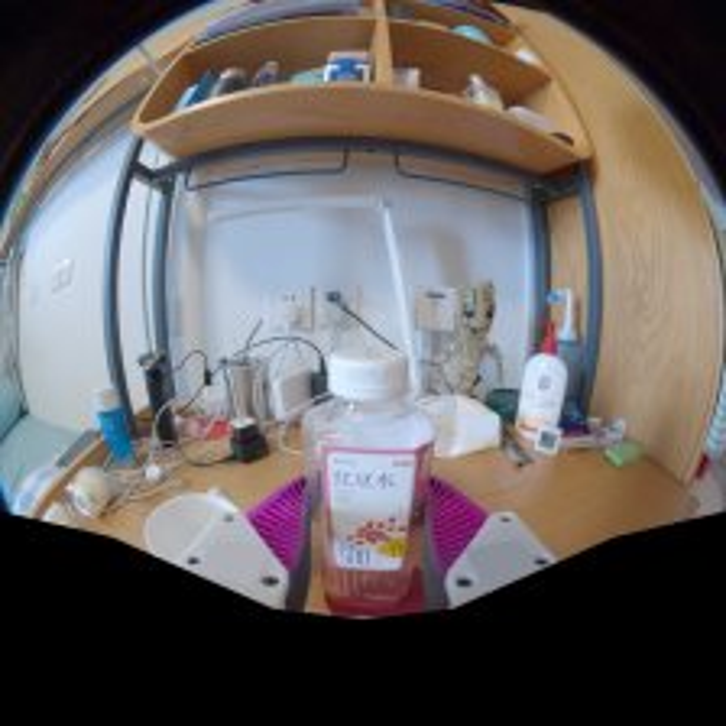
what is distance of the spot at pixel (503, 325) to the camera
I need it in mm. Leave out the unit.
662
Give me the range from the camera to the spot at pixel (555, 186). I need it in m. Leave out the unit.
0.44
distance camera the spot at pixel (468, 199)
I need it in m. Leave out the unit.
0.58
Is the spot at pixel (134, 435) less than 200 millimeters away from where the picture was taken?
no
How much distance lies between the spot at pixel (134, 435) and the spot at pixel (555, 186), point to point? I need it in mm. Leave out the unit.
1040
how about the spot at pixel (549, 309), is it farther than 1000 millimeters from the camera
no
